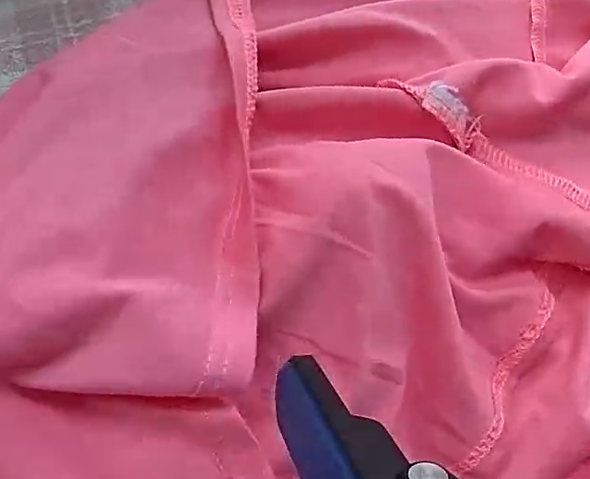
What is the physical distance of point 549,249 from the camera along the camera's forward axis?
0.21 metres

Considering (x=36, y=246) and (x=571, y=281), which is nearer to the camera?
(x=36, y=246)

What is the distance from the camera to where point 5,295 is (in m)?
0.14

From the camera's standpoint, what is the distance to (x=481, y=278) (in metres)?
0.20

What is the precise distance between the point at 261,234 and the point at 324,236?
0.065ft

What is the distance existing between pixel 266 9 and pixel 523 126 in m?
0.12

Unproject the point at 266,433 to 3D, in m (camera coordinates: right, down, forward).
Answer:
(-0.006, 0.059, 0.166)

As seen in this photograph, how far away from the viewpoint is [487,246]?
20.3cm

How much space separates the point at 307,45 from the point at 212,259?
98 mm

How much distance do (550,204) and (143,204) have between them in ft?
0.52

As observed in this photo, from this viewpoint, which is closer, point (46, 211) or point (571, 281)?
point (46, 211)

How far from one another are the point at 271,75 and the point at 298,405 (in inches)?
5.39

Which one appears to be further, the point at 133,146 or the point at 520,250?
the point at 520,250

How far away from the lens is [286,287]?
17.3cm

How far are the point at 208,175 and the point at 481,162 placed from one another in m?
0.11

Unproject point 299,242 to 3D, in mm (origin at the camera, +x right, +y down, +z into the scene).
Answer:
(1, 1, 174)

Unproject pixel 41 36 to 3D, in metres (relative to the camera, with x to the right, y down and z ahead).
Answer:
(-0.097, -0.082, 0.198)

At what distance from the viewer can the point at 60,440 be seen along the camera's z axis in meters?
0.14

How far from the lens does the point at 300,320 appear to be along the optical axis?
0.17 metres

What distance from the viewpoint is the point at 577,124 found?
9.40 inches

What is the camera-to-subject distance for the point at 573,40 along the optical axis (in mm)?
251
